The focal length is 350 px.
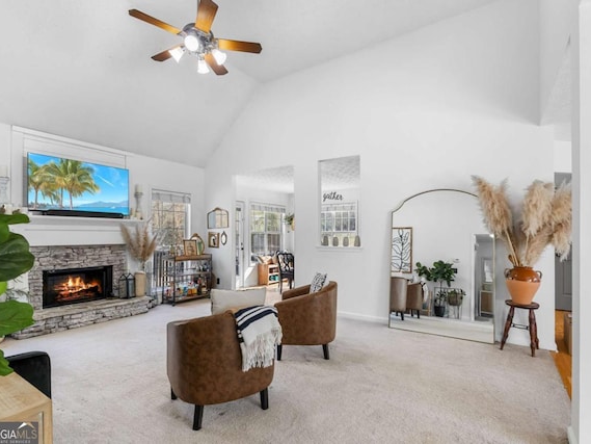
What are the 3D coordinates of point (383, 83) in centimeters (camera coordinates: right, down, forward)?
(124, -193, 485)

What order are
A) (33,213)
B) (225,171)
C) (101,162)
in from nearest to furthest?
(33,213) < (101,162) < (225,171)

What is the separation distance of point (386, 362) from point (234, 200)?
447 centimetres

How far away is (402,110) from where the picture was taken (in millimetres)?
4682

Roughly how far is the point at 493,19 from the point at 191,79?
13.6ft

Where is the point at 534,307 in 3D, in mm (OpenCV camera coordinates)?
(2423, 863, 3479)

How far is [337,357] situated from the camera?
3.47 m

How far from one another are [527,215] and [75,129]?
5915mm

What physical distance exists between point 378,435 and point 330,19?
4.42 metres

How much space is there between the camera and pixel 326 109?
17.6 ft

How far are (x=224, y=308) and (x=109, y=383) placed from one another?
4.10 feet

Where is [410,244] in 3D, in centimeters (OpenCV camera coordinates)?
(150, 30, 450)

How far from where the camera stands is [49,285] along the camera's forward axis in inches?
198

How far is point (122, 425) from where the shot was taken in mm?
2304

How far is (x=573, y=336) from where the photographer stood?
6.51 ft

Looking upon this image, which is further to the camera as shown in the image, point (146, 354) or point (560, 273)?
point (560, 273)

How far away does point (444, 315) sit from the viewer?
4204mm

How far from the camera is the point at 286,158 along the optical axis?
5818mm

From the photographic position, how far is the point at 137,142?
19.4ft

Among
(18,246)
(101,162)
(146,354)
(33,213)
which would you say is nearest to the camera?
(18,246)

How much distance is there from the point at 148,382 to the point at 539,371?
11.2 feet

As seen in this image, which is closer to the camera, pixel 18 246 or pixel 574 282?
pixel 18 246

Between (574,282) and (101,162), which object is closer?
(574,282)
